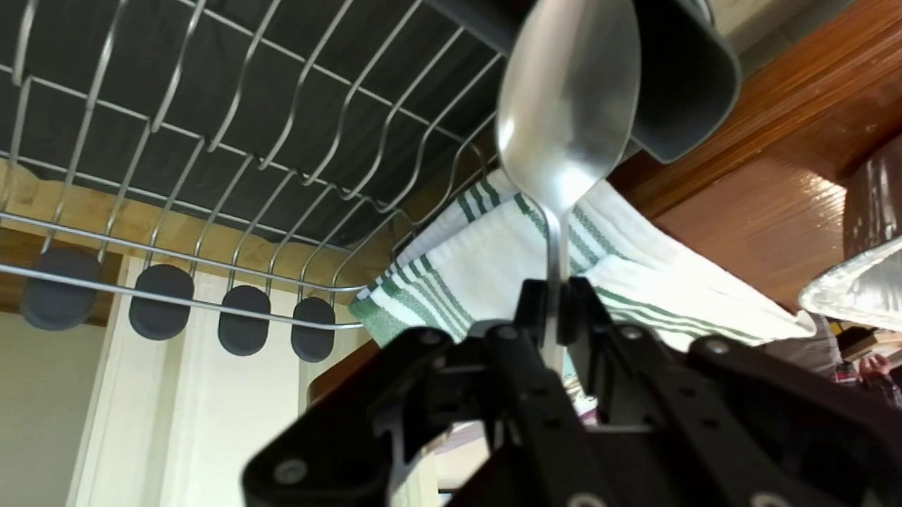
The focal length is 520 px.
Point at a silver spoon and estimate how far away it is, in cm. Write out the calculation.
Location: (570, 91)
Edges: (496, 141), (610, 170)
Size in pixels = sqrt((610 - 496)**2 + (170 - 141)**2) = 118 px
Physical size ~ 3.8 cm
Depth = focal length * physical size / size in pixels = 520 * 3.8 / 118 = 16.7 cm
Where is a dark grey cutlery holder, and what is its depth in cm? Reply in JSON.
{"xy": [688, 91], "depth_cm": 23.1}
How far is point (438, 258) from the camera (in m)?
0.368
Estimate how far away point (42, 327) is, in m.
0.339
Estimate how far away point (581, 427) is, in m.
0.087
